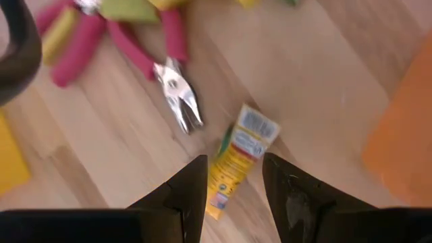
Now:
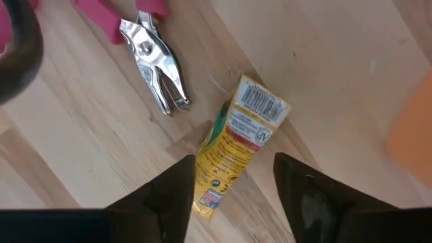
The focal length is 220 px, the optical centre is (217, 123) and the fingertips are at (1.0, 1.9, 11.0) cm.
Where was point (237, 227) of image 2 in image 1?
[241, 229]
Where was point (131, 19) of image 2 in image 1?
[161, 62]
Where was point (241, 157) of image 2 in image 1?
[243, 166]
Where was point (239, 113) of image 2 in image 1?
[241, 132]
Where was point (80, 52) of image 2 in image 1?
[122, 87]
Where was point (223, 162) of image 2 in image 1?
[229, 170]
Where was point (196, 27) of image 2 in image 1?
[210, 68]
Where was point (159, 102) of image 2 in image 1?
[180, 124]
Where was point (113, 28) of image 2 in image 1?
[148, 69]
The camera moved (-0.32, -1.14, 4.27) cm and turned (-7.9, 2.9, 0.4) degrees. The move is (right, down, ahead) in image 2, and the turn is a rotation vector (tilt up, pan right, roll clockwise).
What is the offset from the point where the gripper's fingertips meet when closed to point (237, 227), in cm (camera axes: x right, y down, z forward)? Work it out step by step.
In image 1: (241, 229)
Lens distortion: small
Without the rotation = (241, 229) rotated by (7.9, -2.9, -0.4) degrees = (229, 193)
Parallax in y = 193 − 227 = -34 px
Pixels from centre = 193 − 123 = 70 px
Depth = (focal length × move down − pixels from centre × move ahead) / parallax = (220 × (-1.14) − 70 × 4.27) / (-34) = (-250.8 − 298.9) / (-34) = -549.7 / (-34) = 16.2 cm
Right of the camera = (x − centre x) × depth / focal length = (237 − 217) × 16.2 / 220 = 1.5 cm
Down from the camera = (y − centre y) × depth / focal length = (227 − 123) × 16.2 / 220 = 7.7 cm
Offset = (right, down, depth) − fingertips = (1.5, 7.7, 16.2) − (1.0, 1.9, 11.0) = (0.5, 5.8, 5.2) cm
Between the fingers? no
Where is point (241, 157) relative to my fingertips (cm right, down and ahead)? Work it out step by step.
In image 1: (243, 166)
Lens distortion: small
Without the rotation = (243, 166) rotated by (7.9, -2.9, -0.4) degrees = (232, 135)
Parallax in y = 135 − 157 = -22 px
Pixels from centre = 135 − 123 = 12 px
Depth = (focal length × move down − pixels from centre × move ahead) / parallax = (220 × (-1.14) − 12 × 4.27) / (-22) = (-250.8 − 51.24) / (-22) = -302.04 / (-22) = 13.7 cm
Right of the camera = (x − centre x) × depth / focal length = (241 − 217) × 13.7 / 220 = 1.5 cm
Down from the camera = (y − centre y) × depth / focal length = (157 − 123) × 13.7 / 220 = 2.1 cm
Offset = (right, down, depth) − fingertips = (1.5, 2.1, 13.7) − (1.0, 1.9, 11.0) = (0.5, 0.2, 2.7) cm
Between the fingers? no
